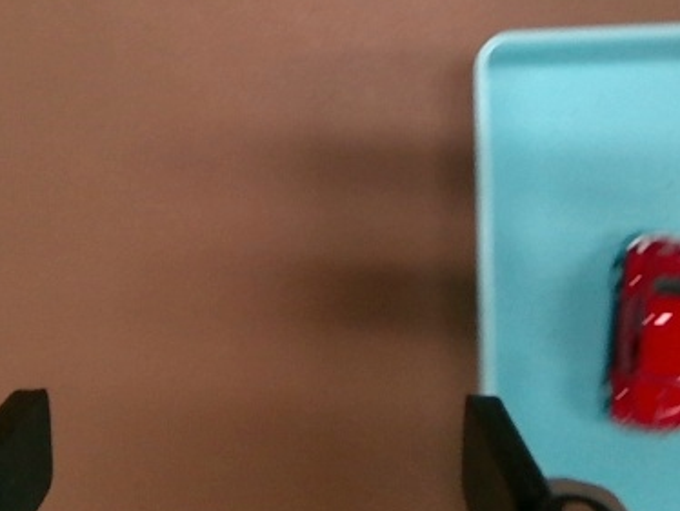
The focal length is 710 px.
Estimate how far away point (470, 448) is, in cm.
14.1
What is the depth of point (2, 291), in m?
0.456
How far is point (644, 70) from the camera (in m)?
0.389
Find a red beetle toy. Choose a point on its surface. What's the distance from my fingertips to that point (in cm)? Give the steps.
Where the fingertips would meet: at (263, 413), depth: about 16.4 cm
Red beetle toy: at (662, 286), depth: about 37.1 cm
Forward = object depth - fingertip depth = 37.1 - 16.4 = 20.7 cm
Right of the fingertips: about 19.8 cm
Down from the fingertips: about 0.9 cm
Distance = sqrt(forward^2 + right^2 + down^2) = sqrt(20.7^2 + 19.8^2 + 0.9^2) = 28.7 cm
